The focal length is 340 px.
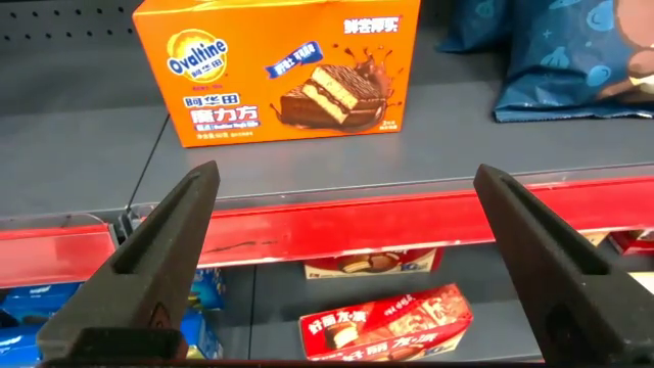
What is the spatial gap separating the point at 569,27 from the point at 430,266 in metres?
0.459

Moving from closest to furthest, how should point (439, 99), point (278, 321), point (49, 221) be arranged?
point (49, 221)
point (439, 99)
point (278, 321)

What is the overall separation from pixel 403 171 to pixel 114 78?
12.85 inches

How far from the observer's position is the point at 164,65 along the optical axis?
8.44 inches

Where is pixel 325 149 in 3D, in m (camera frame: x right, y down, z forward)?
(-0.001, -0.025, 0.253)

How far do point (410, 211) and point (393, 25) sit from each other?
0.391 feet

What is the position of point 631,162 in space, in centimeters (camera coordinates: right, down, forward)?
(20.8, -1.4, 22.8)

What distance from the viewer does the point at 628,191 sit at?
22.4 cm

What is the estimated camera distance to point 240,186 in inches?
8.97

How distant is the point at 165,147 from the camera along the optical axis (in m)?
0.265

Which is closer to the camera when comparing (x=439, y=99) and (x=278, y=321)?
(x=439, y=99)

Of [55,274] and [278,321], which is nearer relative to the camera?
[55,274]

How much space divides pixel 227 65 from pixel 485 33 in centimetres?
27.4

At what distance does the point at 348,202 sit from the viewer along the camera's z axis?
0.720 ft

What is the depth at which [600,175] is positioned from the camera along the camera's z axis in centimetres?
22.6

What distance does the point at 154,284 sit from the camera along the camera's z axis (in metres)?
0.074

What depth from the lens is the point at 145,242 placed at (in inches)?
3.26

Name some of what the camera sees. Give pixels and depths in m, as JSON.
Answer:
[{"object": "orange box", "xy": [277, 72], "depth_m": 0.224}]
